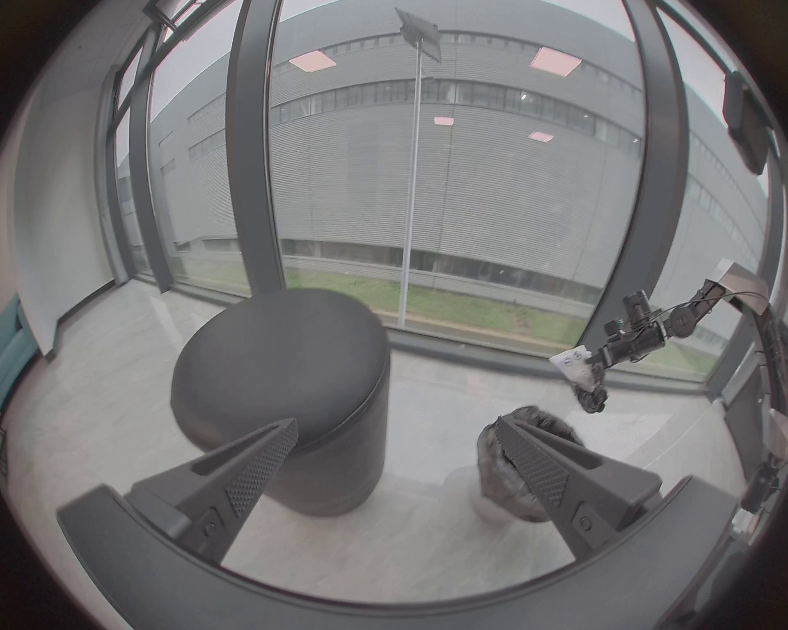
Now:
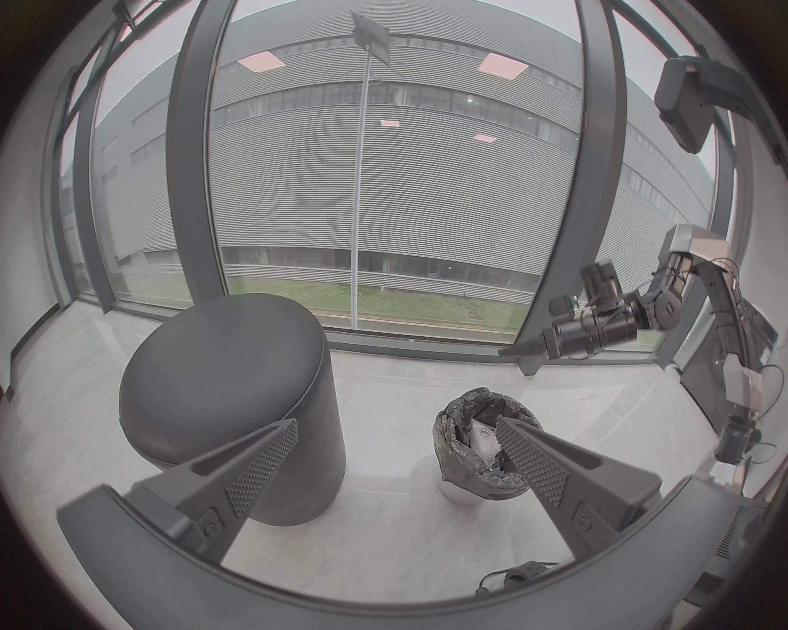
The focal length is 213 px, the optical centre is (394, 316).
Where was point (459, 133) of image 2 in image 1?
[513, 132]
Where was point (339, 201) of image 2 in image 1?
[393, 199]
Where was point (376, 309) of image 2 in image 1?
[423, 308]
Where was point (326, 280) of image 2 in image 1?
[377, 276]
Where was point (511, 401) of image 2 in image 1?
[561, 423]
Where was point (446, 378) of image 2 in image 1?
[494, 389]
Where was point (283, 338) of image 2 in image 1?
[342, 338]
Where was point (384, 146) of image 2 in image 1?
[439, 145]
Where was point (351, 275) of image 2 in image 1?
[402, 273]
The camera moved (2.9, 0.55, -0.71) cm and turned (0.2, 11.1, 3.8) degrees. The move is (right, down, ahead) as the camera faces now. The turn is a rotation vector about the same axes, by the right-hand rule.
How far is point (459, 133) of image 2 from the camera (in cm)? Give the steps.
Same point in image 1: (513, 132)
Lens distortion: too large to triangulate
Depth ≈ 52.4 cm
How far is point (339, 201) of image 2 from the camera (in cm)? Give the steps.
Same point in image 1: (393, 199)
Lens distortion: too large to triangulate
Depth ≈ 64.9 cm
